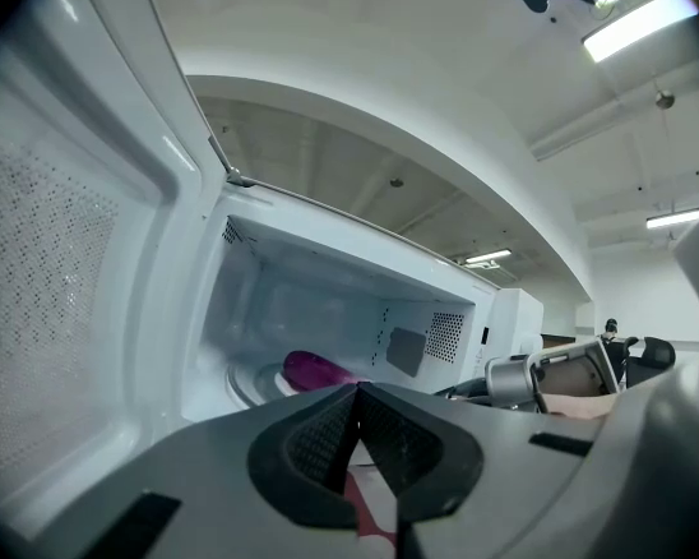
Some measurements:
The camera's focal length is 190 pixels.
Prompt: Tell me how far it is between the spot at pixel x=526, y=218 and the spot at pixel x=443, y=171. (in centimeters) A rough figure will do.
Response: 99 cm

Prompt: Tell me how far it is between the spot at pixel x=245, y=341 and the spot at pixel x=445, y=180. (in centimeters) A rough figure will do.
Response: 172 cm

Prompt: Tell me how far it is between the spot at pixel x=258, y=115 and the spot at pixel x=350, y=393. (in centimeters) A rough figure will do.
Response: 321 cm

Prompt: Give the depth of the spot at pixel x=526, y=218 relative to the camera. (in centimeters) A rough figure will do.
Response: 141 cm

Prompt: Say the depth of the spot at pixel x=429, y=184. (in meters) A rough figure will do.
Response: 2.54 m

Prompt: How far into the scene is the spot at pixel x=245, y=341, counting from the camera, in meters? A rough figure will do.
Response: 0.34 m

